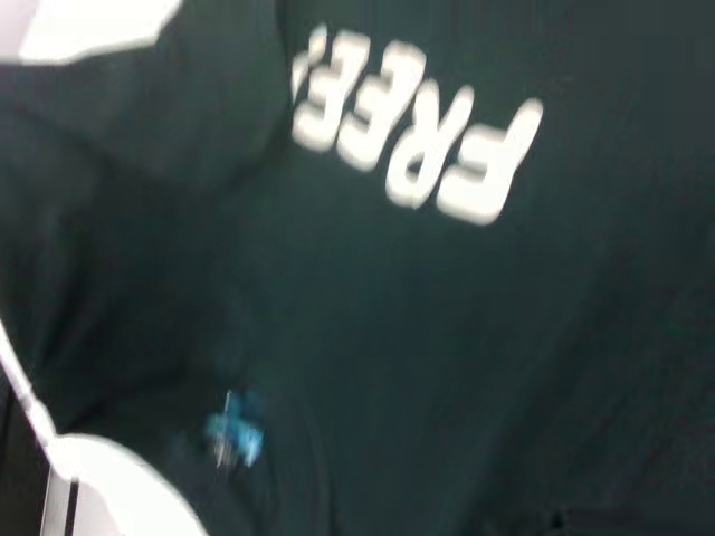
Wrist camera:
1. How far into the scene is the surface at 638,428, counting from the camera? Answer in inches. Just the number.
9.2
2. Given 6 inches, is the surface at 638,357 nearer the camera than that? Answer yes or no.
No.
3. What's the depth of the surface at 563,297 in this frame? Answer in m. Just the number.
0.259
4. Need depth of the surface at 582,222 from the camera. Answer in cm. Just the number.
26.1
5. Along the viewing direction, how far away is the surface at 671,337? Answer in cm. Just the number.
23.2
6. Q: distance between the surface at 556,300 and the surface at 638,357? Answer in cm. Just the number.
3.6
